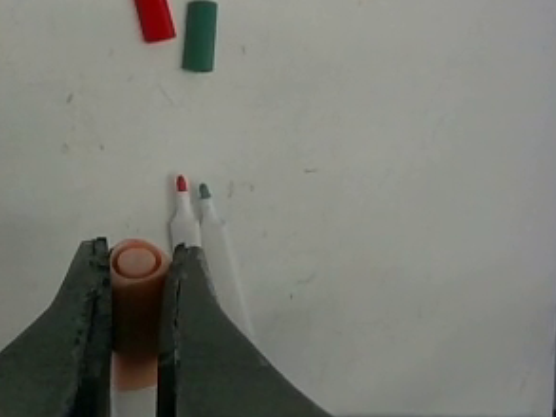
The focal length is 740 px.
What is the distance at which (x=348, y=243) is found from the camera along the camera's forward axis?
0.433 meters

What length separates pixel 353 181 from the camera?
430mm

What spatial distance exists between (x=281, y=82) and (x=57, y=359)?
0.294 metres

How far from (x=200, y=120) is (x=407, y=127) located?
186 millimetres

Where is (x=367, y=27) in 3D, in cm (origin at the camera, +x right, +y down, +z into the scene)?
(5.1, -10.5, 42.5)

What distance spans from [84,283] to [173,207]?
20.6 centimetres

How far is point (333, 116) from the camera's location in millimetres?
408

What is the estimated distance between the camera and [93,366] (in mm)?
88

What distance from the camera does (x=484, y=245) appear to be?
0.583 m

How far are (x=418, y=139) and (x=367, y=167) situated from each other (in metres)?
0.063

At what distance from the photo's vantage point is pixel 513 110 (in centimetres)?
60.4

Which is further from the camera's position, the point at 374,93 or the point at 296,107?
the point at 374,93

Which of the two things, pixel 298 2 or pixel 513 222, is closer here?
pixel 298 2

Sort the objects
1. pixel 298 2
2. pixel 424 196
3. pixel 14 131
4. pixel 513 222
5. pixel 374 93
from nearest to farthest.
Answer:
pixel 14 131
pixel 298 2
pixel 374 93
pixel 424 196
pixel 513 222

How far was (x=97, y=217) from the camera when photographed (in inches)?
11.34

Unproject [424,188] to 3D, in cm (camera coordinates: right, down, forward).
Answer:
(9.5, -1.4, 49.9)

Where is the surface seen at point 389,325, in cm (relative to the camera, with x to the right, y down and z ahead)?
(6.9, 7.2, 48.1)

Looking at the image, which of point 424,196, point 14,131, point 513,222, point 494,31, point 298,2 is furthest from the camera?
point 513,222

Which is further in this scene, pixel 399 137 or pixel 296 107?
pixel 399 137

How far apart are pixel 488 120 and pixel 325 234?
0.716 ft

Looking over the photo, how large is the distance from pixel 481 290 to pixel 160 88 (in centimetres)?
36.3

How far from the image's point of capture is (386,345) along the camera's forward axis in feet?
1.573

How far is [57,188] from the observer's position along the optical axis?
0.890 feet
